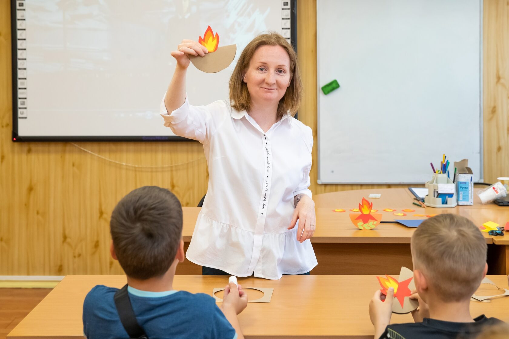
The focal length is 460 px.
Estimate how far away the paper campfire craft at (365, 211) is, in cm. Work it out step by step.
Edges: (358, 204), (380, 221)
Physical size ≈ 12.3 cm
Apparent size = sqrt((380 - 358)^2 + (221 - 204)^2) = 28 px
Distance = focal length * physical size / apparent size = 460 * 12.3 / 28 = 202.1 cm
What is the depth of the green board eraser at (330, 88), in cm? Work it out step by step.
Edges: (322, 91), (338, 82)
Physical size ≈ 14.0 cm
Apparent size = sqrt((338 - 322)^2 + (91 - 82)^2) = 18 px
Distance = focal length * physical size / apparent size = 460 * 14.0 / 18 = 357.8 cm
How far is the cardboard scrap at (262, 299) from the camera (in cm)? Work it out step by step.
Edges: (212, 294), (272, 295)
Physical size ≈ 17.5 cm
Apparent size = sqrt((272 - 212)^2 + (295 - 294)^2) = 60 px
Distance = focal length * physical size / apparent size = 460 * 17.5 / 60 = 134.2 cm
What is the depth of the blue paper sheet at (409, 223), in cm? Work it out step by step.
Edges: (394, 220), (424, 220)
Physical size ≈ 13.6 cm
Apparent size = 424 - 394 = 30 px
Distance = focal length * physical size / apparent size = 460 * 13.6 / 30 = 208.5 cm
